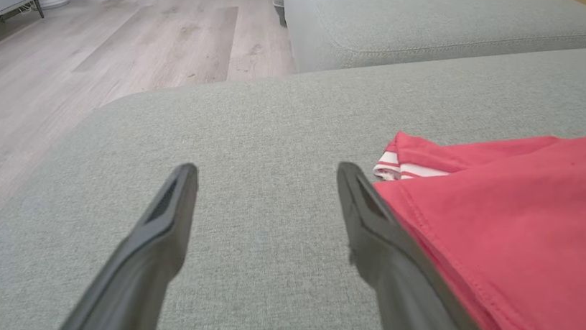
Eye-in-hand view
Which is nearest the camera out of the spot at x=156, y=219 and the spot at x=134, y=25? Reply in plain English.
Of the two, the spot at x=156, y=219 and the spot at x=134, y=25, the one nearest the camera is the spot at x=156, y=219.
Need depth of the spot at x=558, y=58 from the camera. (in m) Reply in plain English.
In camera coordinates, the spot at x=558, y=58 has a depth of 0.432m.
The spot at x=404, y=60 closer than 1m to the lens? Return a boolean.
True
